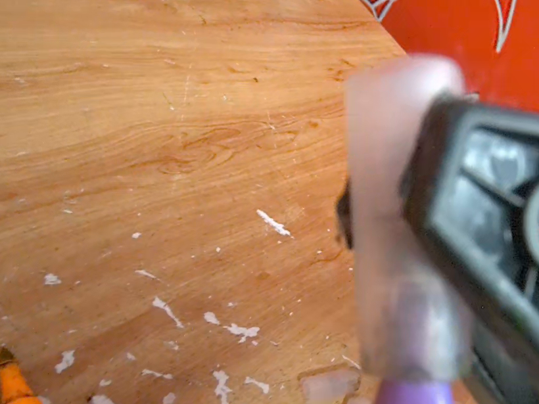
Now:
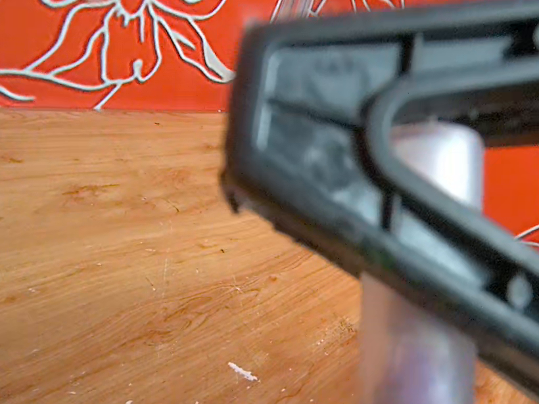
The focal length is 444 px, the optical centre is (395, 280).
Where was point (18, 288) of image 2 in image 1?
[1, 74]
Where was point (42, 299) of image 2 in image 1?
[32, 94]
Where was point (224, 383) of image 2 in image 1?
[251, 232]
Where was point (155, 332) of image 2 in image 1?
[171, 159]
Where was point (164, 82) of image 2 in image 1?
out of view
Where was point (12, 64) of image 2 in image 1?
out of view
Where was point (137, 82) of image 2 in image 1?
out of view
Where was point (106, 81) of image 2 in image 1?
out of view
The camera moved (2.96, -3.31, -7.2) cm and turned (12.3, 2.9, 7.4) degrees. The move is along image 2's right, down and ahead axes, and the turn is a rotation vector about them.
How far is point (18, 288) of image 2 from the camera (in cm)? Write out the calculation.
Same point in image 1: (1, 74)
Lens distortion: small, but non-square pixels can throw off triangulation
Depth by eye: about 35.4 cm
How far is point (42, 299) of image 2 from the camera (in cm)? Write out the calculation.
Same point in image 1: (32, 94)
Lens distortion: small, but non-square pixels can throw off triangulation
Depth by eye: about 35.6 cm
